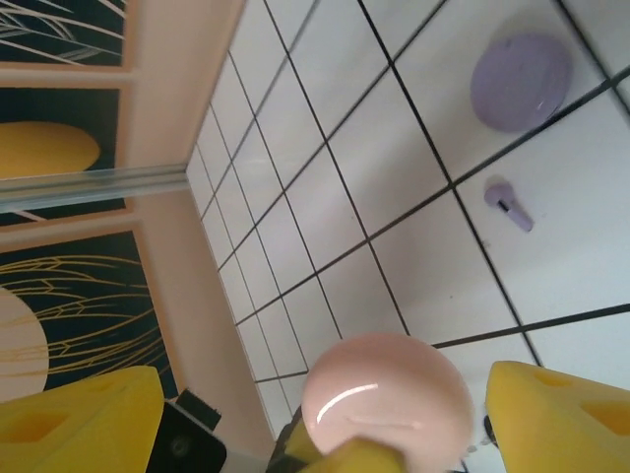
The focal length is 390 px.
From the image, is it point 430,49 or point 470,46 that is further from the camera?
point 430,49

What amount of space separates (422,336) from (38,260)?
62.9 centimetres

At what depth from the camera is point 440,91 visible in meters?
0.251

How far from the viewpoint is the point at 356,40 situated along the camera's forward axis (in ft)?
0.992

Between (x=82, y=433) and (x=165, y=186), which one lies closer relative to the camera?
(x=82, y=433)

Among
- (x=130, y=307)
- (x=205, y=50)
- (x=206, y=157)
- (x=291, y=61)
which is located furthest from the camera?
(x=130, y=307)

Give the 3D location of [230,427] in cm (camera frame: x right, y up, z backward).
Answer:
(-14.5, -32.2, -66.8)

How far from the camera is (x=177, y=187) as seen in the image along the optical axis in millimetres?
781

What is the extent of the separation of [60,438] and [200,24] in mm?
518

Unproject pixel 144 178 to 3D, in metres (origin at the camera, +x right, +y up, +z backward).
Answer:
(-0.326, 0.118, -0.741)

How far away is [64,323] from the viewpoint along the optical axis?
24.32 inches

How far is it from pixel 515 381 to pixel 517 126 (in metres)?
0.169

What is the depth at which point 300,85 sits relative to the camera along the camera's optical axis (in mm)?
376

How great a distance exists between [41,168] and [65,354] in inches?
11.87

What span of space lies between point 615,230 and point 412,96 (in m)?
0.148

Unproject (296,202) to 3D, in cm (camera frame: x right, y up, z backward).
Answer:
(-2.0, 4.1, -42.4)

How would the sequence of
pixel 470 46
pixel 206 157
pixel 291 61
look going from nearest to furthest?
pixel 470 46 → pixel 291 61 → pixel 206 157

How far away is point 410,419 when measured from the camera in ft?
0.328

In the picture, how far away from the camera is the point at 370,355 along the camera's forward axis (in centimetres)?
10.4

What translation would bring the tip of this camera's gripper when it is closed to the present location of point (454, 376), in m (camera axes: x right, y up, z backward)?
(0.035, -0.002, -0.011)

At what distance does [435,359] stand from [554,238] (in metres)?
0.150

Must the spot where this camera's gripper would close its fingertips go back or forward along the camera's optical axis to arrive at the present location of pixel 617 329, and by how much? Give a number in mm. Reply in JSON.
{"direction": "forward", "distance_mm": 102}

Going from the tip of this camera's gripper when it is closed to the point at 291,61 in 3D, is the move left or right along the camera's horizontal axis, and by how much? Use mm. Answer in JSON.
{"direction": "left", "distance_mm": 25}

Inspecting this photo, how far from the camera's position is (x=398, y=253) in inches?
12.33

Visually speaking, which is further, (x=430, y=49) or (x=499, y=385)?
(x=430, y=49)

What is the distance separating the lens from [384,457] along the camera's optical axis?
105 millimetres

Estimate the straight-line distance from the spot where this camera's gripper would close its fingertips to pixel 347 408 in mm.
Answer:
17
